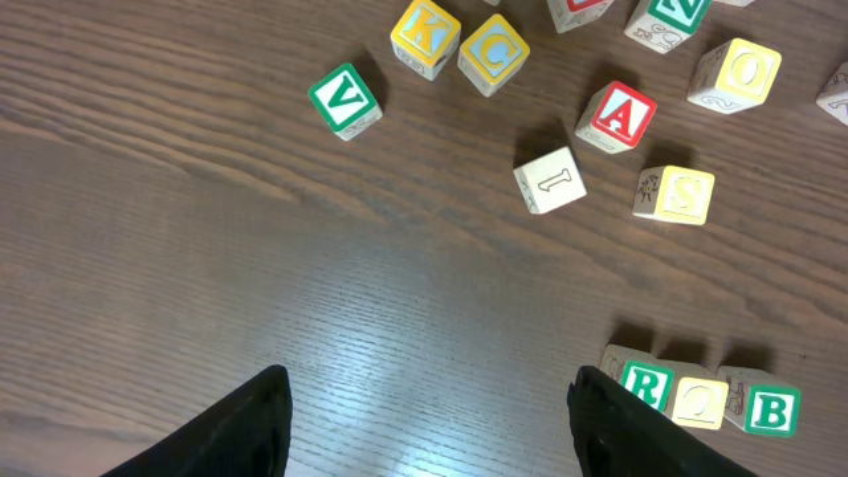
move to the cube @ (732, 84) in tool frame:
Right: 172 millimeters, up: 45 millimeters, forward: 183 millimeters.
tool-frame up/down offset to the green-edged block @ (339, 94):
Up: 38 millimeters.
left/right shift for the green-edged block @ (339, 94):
Left: 49 millimeters.
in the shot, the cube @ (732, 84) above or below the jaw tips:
Above.
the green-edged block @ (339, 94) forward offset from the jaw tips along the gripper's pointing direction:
185 millimeters.
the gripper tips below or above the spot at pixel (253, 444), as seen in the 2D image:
Above.
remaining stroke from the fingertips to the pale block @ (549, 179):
165 millimeters.
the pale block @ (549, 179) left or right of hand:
Right.
